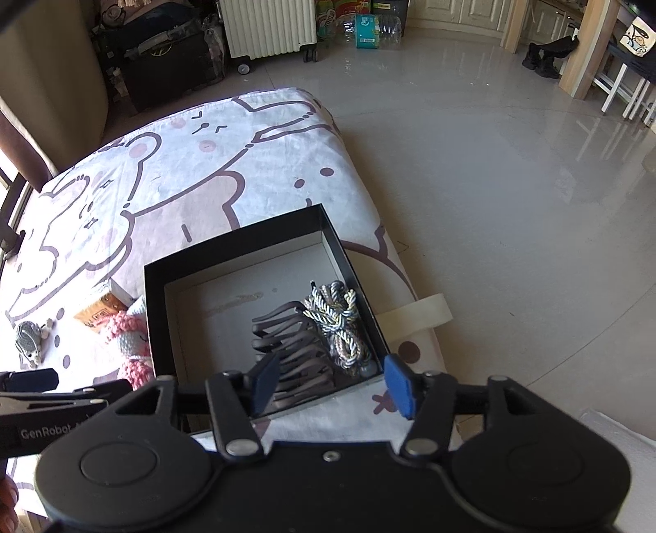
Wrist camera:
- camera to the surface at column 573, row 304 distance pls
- ~0.500 m
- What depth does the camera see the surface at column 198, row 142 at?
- ~0.474 m
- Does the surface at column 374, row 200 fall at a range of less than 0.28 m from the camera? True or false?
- false
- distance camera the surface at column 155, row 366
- ~0.230 m
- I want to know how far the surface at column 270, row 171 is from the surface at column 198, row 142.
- ~0.187 m
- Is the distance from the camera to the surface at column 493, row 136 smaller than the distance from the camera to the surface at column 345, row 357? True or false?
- false
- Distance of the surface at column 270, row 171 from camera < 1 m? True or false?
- true
